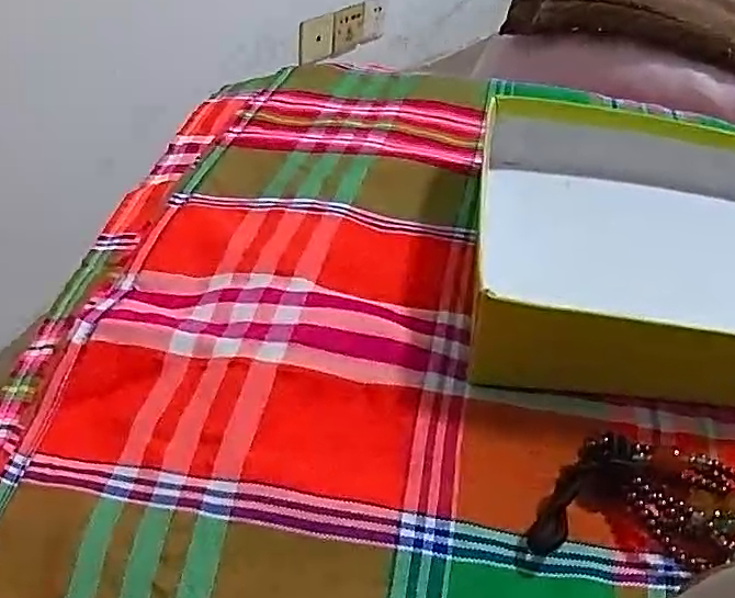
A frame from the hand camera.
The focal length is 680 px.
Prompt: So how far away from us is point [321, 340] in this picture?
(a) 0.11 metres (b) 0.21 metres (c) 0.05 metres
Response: b

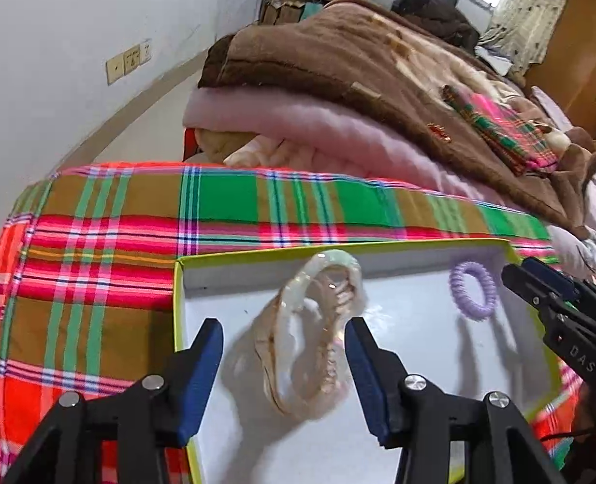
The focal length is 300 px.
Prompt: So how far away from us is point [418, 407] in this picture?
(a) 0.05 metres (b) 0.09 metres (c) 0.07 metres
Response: c

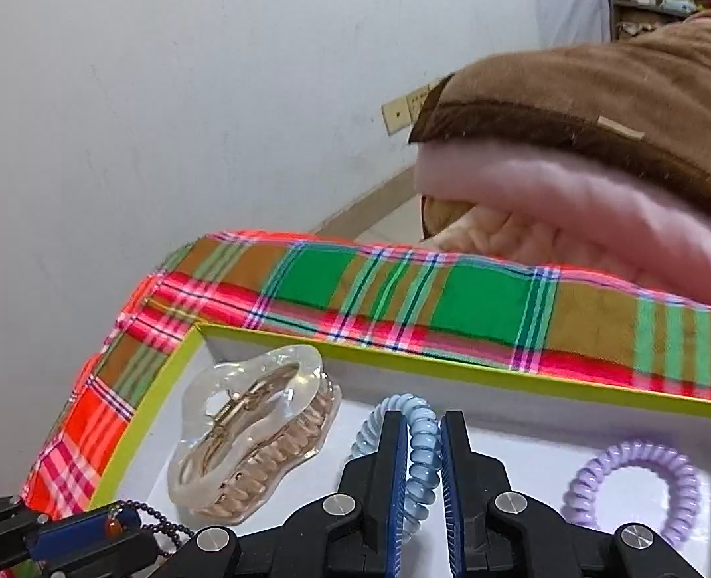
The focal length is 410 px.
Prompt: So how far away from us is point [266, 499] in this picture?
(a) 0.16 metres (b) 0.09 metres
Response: a

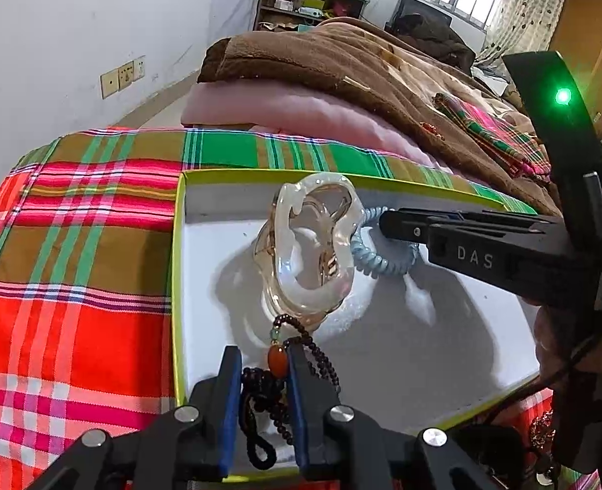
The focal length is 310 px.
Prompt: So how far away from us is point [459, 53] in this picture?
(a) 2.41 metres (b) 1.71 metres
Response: b

